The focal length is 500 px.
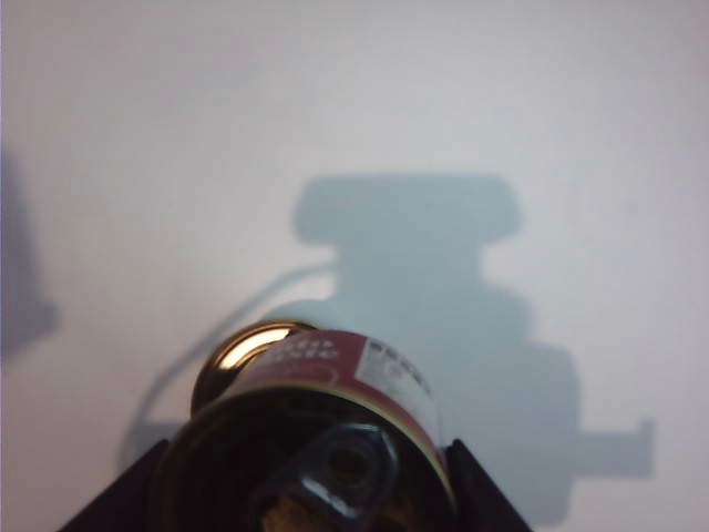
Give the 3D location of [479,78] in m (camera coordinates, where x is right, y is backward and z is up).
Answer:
(0.047, -0.202, 0.074)

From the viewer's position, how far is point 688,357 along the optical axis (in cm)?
18.3

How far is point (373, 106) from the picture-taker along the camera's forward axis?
0.669 ft

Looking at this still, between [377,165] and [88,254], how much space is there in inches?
4.81

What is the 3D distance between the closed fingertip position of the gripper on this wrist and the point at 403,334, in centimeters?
10.0

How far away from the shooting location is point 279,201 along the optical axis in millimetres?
202

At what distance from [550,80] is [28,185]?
217mm

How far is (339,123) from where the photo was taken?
0.204 meters

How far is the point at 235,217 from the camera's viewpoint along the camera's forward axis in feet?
0.664

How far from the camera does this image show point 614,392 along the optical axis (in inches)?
7.23

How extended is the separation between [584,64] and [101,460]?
9.56 inches

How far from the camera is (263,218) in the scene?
0.201 metres

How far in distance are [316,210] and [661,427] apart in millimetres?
150

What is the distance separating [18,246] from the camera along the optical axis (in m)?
0.208

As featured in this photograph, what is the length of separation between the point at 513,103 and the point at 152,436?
191 millimetres

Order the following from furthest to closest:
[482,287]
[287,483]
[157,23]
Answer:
[157,23] → [482,287] → [287,483]

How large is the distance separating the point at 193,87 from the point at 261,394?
0.550 ft

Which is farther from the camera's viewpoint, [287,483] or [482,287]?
[482,287]

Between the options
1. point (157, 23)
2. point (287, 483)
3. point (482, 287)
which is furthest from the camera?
point (157, 23)

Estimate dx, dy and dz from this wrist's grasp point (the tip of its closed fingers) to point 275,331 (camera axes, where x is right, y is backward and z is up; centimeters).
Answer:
(-1.9, -7.0, 1.5)

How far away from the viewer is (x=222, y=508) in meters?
0.085

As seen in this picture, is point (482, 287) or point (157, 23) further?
point (157, 23)

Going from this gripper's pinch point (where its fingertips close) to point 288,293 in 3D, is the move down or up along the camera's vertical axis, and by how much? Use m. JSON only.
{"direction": "up", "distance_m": 0.026}

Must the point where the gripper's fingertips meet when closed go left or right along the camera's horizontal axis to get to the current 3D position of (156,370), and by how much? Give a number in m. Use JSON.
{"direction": "left", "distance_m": 0.071}

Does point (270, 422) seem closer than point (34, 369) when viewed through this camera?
Yes

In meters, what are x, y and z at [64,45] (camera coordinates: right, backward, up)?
(-0.128, -0.218, 0.094)

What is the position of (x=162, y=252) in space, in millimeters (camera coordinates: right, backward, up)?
(-80, -203, 5)
